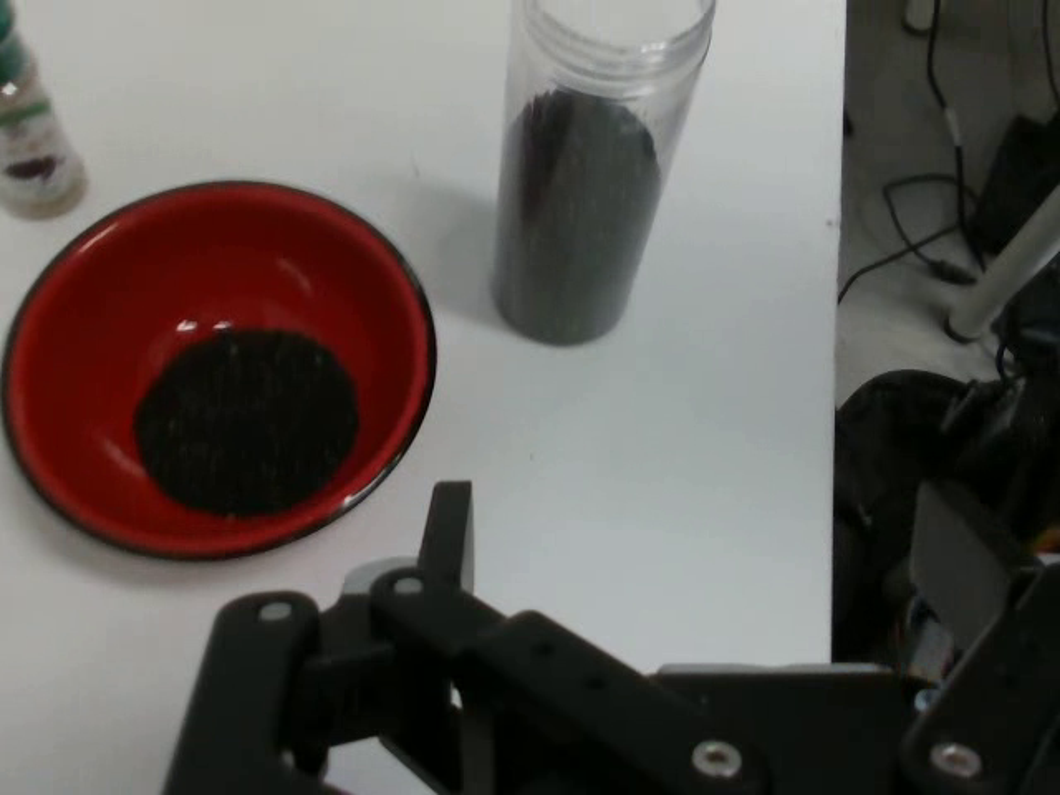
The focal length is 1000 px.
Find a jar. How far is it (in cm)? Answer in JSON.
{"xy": [570, 216], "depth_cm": 36.0}
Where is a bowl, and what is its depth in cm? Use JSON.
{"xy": [100, 298], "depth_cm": 39.3}
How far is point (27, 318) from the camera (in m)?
0.367
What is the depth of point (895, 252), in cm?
114.5
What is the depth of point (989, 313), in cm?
104.2
